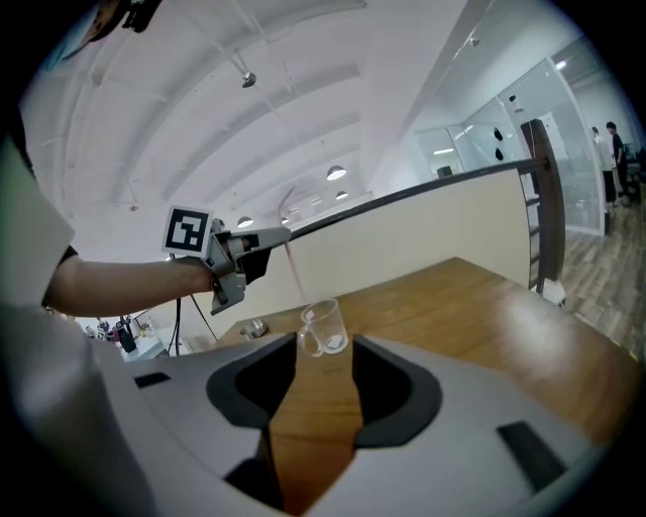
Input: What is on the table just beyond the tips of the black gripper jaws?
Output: It is a clear cup with a handle.
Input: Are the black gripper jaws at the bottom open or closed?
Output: Open
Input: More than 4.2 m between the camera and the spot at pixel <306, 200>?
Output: yes
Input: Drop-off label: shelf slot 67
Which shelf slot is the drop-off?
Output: The drop-off is shelf slot 67.
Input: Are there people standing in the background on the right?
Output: Yes, people are standing in the background on the right.
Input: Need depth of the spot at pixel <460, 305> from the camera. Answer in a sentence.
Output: I'd say 0.26 m.
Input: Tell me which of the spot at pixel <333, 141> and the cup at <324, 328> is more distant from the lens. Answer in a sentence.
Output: The more distant is the spot at pixel <333, 141>.
